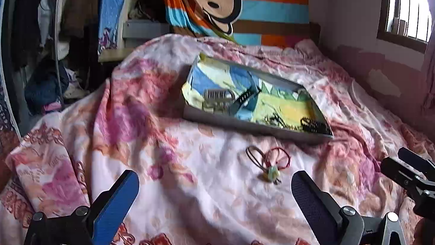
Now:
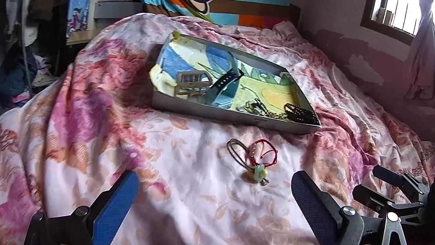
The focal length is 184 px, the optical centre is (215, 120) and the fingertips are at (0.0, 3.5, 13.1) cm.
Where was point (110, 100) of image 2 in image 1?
[147, 111]
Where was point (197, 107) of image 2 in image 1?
[221, 119]
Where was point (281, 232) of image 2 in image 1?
[287, 218]
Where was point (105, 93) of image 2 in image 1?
[142, 105]
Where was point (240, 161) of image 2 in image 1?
[257, 163]
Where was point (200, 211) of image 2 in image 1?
[220, 199]
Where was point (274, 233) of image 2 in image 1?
[281, 218]
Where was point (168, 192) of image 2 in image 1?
[195, 181]
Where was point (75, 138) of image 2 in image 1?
[117, 138]
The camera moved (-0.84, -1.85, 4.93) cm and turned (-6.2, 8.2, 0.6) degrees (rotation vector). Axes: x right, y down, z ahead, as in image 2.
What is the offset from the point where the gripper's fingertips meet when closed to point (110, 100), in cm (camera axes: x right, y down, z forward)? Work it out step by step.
Match in image 1: (147, 111)
Lens distortion: too large to triangulate
Depth by eye: about 23.8 cm
Right of the camera: about -15.4 cm
Down from the camera: about -2.9 cm
Offset = (right, down, depth) - fingertips = (-15.4, -2.9, 23.8) - (0.0, 3.5, 13.1) = (-15.4, -6.4, 10.7) cm
Between the fingers? no
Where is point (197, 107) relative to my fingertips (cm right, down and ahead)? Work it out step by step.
Match in image 1: (221, 119)
Lens distortion: small
With the camera's turn undone = (221, 119) rotated by (6.2, -8.2, -0.6) degrees = (194, 99)
Parallax in y = 99 - 107 = -8 px, too small to triangulate
Depth by eye: about 27.8 cm
Right of the camera = (x - centre x) * depth / focal length = (197 - 215) * 27.8 / 184 = -2.7 cm
Down from the camera = (y - centre y) * depth / focal length = (107 - 120) * 27.8 / 184 = -2.0 cm
Offset = (right, down, depth) - fingertips = (-2.7, -2.0, 27.8) - (0.0, 3.5, 13.1) = (-2.7, -5.5, 14.7) cm
Between the fingers? no
